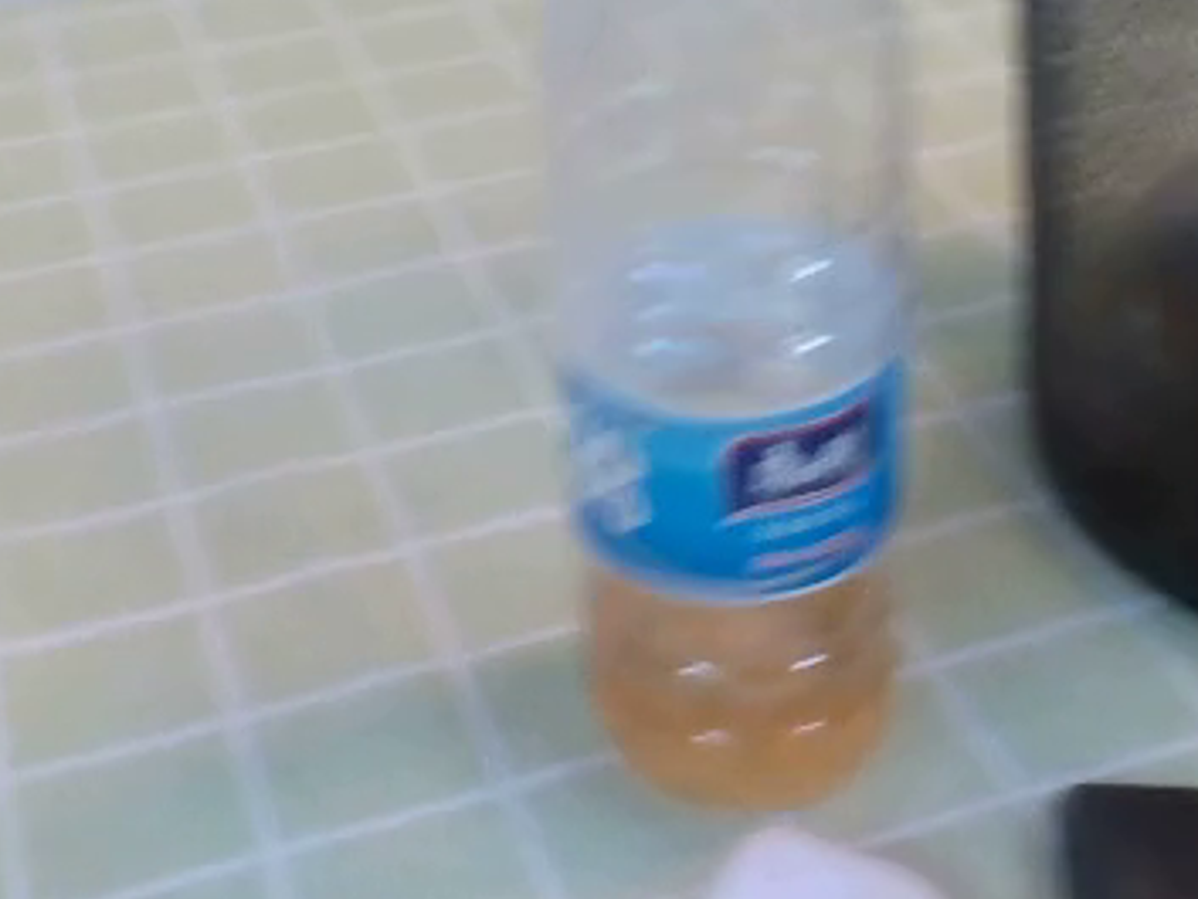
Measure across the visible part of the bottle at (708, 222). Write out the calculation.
Real size ≈ 6.0 cm
Edge pixels: (551, 222), (901, 222)
Size in pixels = 901 − 551 = 350 px
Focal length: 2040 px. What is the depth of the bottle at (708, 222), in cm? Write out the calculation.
Distance from the camera = focal length × real size ÷ size in pixels = 2040 × 6.0 ÷ 350 = 35.0 cm
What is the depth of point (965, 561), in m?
0.473
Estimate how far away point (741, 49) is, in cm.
32.1
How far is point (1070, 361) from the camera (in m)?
0.478
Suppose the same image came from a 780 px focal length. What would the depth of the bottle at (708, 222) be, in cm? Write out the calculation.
Distance from the camera = focal length × real size ÷ size in pixels = 780 × 6.0 ÷ 350 = 13.4 cm
